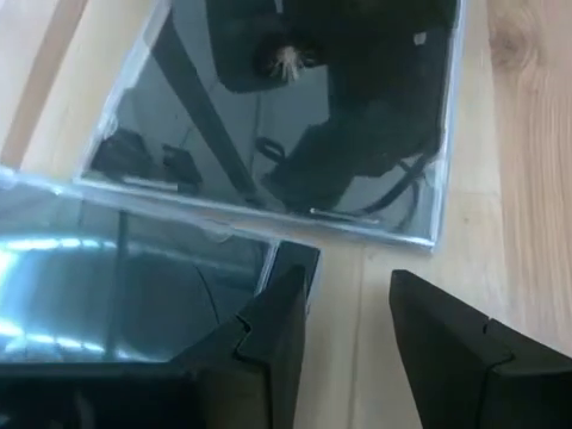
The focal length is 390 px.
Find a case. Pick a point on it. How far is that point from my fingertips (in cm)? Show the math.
Where the fingertips would meet: at (351, 282), depth: about 10.9 cm
Case: at (278, 119), depth: about 13.2 cm
Ahead = object depth - fingertip depth = 13.2 - 10.9 = 2.3 cm
Right of the fingertips: about -2.3 cm
Down from the fingertips: about -5.1 cm
Distance = sqrt(ahead^2 + right^2 + down^2) = sqrt(2.3^2 + (-2.3)^2 + (-5.1)^2) = 6.0 cm
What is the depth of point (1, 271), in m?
0.123
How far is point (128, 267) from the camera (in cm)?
12.0
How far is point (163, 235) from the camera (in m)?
0.122
